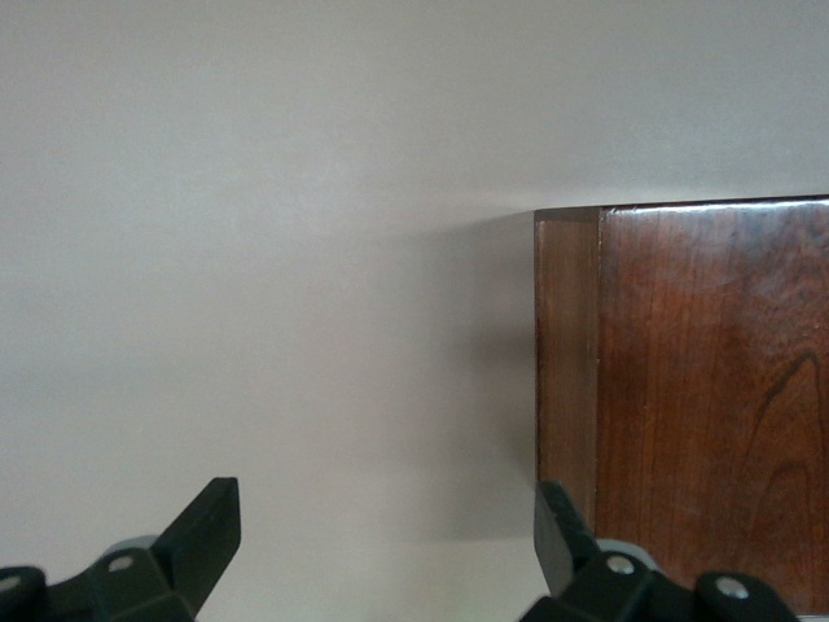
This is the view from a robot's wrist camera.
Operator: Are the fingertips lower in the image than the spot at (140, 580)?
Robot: No.
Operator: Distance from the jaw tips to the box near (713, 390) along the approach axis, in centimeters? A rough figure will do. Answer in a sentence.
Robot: The axial distance from the jaws to the box near (713, 390) is 21 centimeters.
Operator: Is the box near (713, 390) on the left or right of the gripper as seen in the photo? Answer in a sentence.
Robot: Compared with the jaws, the box near (713, 390) is off to the right.
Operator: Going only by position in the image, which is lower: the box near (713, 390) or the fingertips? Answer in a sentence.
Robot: The fingertips are lower in the image.
